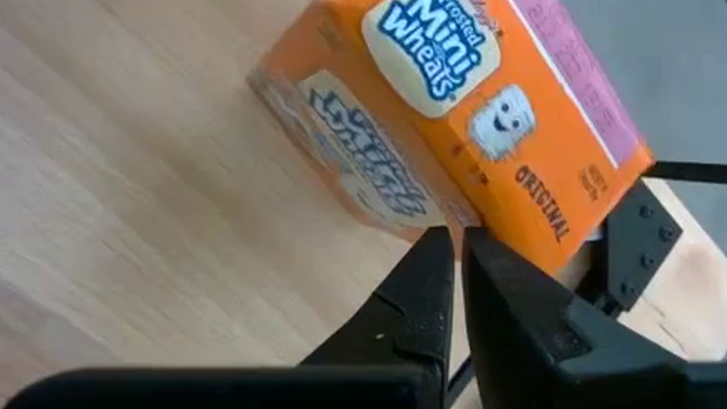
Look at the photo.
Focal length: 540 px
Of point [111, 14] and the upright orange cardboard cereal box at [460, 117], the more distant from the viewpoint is point [111, 14].
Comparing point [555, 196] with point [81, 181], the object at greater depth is point [81, 181].
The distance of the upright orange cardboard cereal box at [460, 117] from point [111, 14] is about 147 mm.
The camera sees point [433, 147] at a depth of 100 mm.
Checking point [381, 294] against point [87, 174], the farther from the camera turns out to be point [87, 174].
